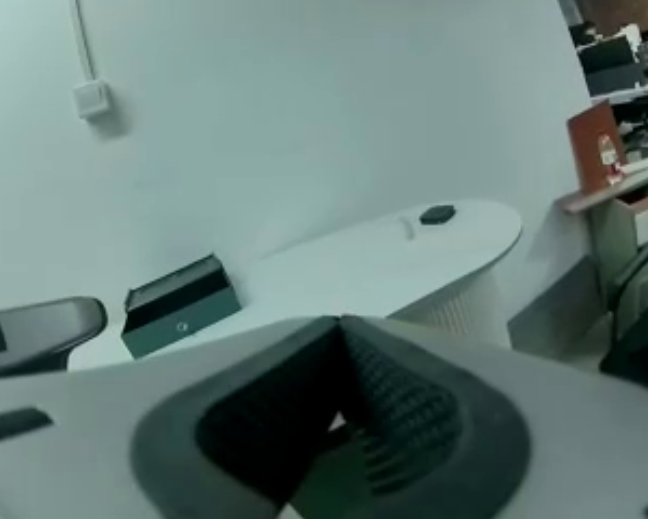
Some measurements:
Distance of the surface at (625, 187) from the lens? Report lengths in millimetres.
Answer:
1000 mm
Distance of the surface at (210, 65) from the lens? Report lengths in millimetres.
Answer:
762 mm
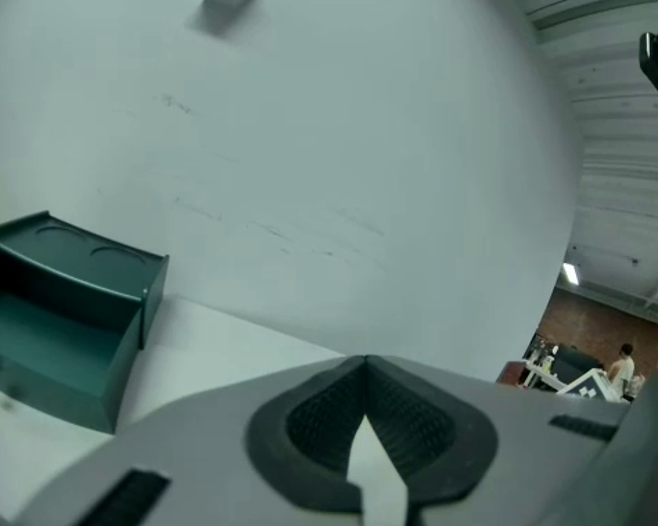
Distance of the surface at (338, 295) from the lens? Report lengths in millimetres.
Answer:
447 mm
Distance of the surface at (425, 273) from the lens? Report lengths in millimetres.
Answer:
505 mm
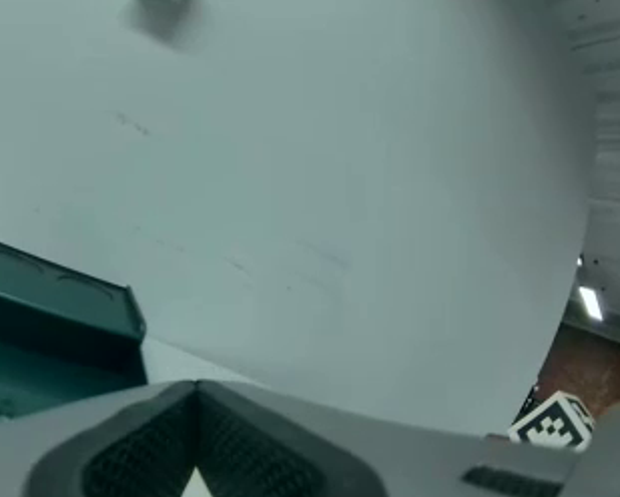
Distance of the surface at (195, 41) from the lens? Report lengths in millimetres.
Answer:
410 mm
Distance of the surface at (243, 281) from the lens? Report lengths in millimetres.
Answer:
522 mm
